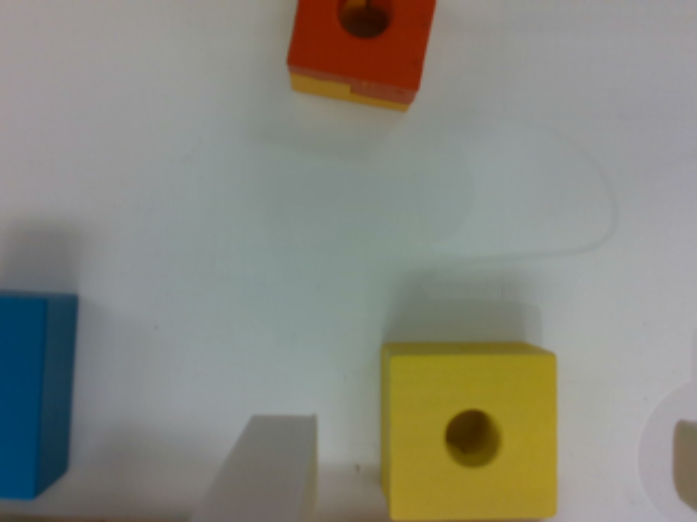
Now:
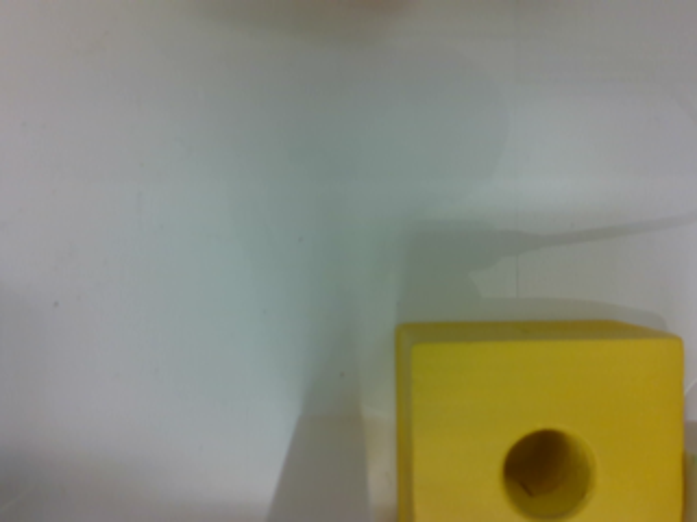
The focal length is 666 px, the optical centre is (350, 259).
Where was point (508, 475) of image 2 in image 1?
[450, 439]
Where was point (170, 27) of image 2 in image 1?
[236, 145]
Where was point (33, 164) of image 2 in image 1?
[142, 233]
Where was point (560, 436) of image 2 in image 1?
[482, 414]
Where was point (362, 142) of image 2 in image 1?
[360, 222]
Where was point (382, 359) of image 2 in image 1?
[371, 367]
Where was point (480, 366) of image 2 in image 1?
[432, 370]
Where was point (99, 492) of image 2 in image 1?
[179, 454]
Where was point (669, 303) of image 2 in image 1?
[560, 332]
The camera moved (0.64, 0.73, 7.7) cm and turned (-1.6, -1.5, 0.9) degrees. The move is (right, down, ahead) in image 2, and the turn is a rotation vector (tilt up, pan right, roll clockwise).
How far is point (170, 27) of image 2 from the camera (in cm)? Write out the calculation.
Match in image 1: (236, 145)
Lens distortion: small
Corrected for the turn = (236, 145) rotated by (1.6, 1.5, -0.9) degrees = (251, 128)
Parallax in y = 128 - 27 = 101 px
Pixels from centre = 128 - 259 = -131 px
Depth = (focal length * move down - pixels from centre * move ahead) / parallax = (666 * 0.73 - (-131) * 7.7) / 101 = (486.18 - (-1008.7)) / 101 = 1494.88 / 101 = 14.8 cm
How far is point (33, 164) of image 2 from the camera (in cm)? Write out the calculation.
Match in image 1: (142, 233)
Lens distortion: small
Corrected for the turn = (142, 233) rotated by (1.6, 1.5, -0.9) degrees = (160, 218)
Parallax in x = 160 - 33 = 127 px
Pixels from centre = 160 - 350 = -190 px
Depth = (focal length * move right - pixels from centre * move ahead) / parallax = (666 * 0.64 - (-190) * 7.7) / 127 = (426.24 - (-1463)) / 127 = 1889.24 / 127 = 14.9 cm
